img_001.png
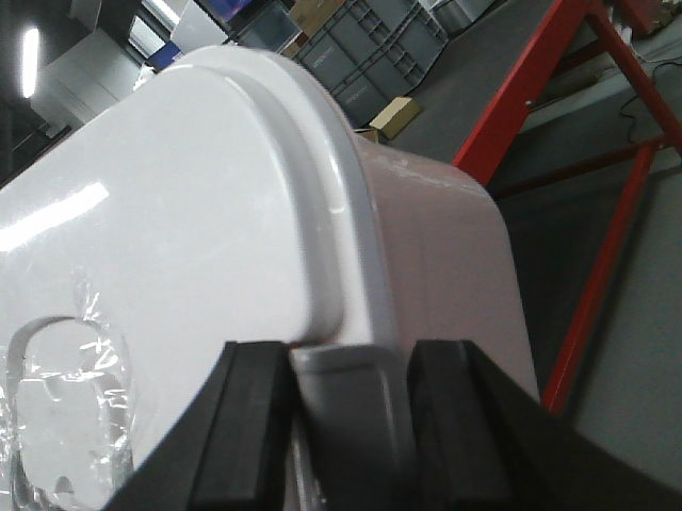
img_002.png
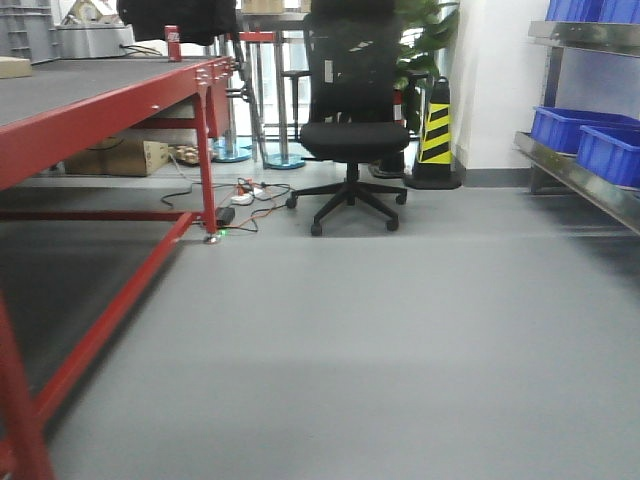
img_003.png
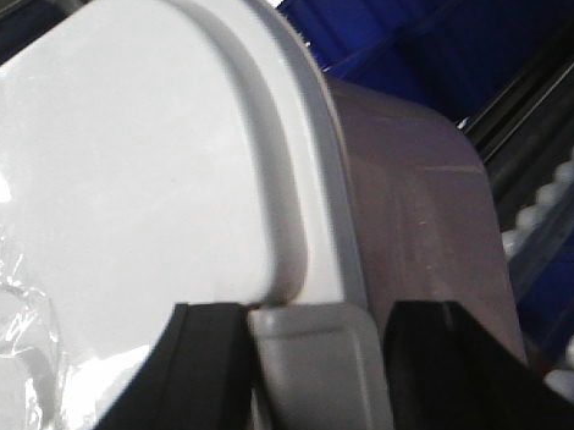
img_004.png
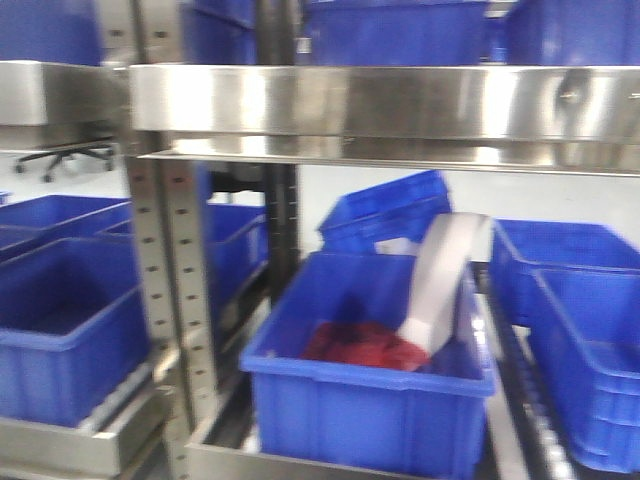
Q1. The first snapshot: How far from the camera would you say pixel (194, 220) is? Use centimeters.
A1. I'd estimate 12.2 centimeters.

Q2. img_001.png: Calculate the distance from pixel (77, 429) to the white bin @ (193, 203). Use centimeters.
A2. The distance is about 8.7 centimeters.

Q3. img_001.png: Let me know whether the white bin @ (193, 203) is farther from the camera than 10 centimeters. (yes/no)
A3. yes

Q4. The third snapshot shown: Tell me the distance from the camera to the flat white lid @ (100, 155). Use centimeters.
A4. It's 14.0 centimeters away.

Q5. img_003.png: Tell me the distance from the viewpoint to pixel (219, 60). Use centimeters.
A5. Somewhere near 11.7 centimeters.

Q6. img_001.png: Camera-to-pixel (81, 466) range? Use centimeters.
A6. Maybe 15.8 centimeters.

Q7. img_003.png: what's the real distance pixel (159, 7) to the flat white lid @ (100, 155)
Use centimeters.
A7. I get 3.6 centimeters.

